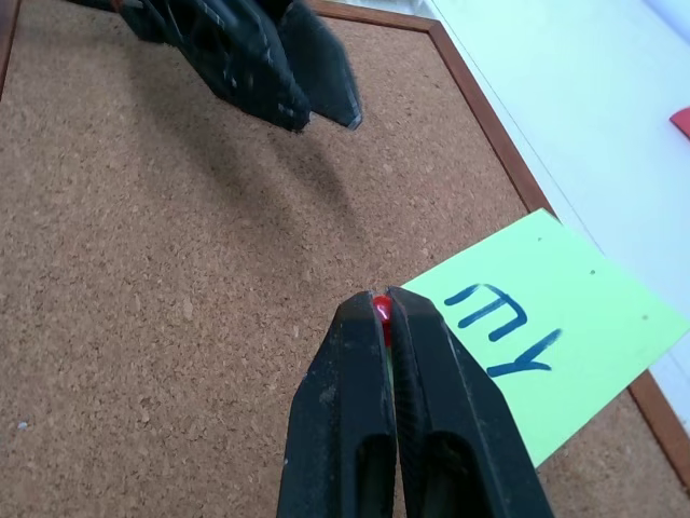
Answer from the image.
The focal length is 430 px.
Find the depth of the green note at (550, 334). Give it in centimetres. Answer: 11 cm
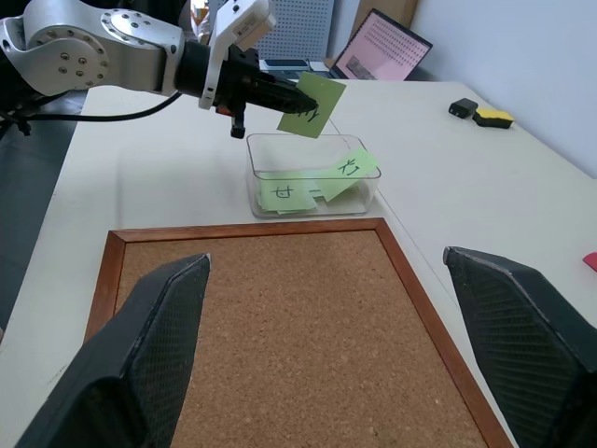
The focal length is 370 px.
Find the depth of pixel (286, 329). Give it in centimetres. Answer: 30 cm
